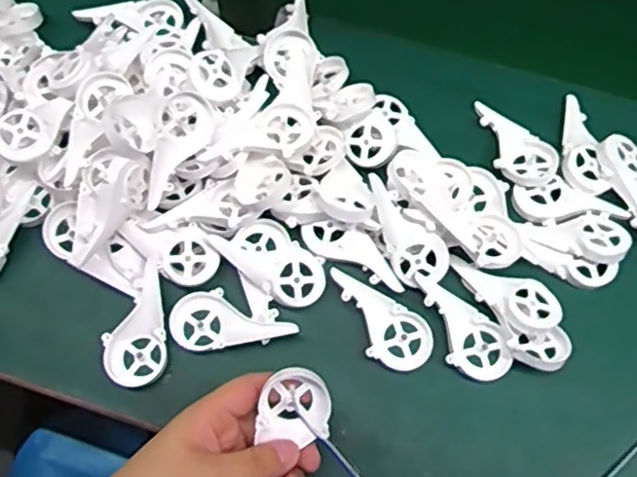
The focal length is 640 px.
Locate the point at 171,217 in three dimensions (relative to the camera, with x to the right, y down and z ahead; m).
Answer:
(-0.113, -0.016, 0.498)

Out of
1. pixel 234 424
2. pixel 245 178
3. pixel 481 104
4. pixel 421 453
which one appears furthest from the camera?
pixel 481 104

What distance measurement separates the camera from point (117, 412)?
0.473 m

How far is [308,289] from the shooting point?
49.3 cm

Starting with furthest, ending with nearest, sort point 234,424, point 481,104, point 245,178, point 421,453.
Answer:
point 481,104 → point 245,178 → point 421,453 → point 234,424

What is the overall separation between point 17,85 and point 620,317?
1.692ft

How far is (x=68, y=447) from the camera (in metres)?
0.660

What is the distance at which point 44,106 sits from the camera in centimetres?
51.8

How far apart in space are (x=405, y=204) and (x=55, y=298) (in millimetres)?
283

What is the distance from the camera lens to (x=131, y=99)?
488 mm

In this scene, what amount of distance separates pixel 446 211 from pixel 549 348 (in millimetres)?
129

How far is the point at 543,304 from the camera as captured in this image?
1.595 ft

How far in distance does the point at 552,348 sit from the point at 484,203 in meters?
0.127

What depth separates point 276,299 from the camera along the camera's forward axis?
48.9cm

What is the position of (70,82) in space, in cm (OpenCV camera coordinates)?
(-19.6, -12.4, 51.0)

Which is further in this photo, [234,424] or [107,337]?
[107,337]

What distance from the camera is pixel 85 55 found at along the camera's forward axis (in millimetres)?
516

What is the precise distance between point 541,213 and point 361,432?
0.226 meters

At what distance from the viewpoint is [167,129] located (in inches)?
19.92

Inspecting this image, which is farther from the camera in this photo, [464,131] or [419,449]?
[464,131]

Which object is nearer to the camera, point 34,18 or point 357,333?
point 357,333

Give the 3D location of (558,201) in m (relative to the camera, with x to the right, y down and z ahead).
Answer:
(0.195, -0.030, 0.524)

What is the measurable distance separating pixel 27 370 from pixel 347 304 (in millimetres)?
243
